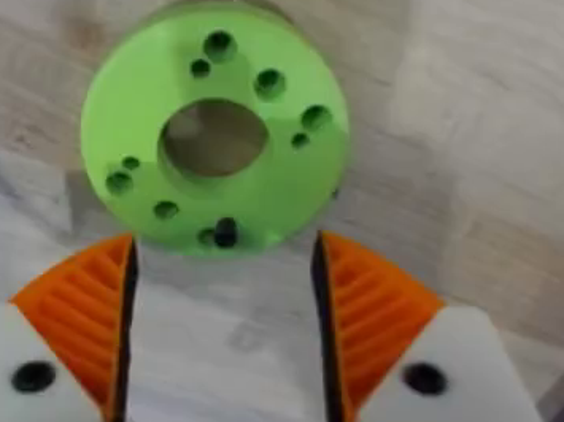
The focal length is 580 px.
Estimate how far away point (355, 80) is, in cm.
20.0
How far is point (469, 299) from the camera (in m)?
0.254
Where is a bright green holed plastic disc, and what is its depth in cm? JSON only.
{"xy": [216, 51], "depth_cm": 17.8}
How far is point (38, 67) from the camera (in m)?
0.197
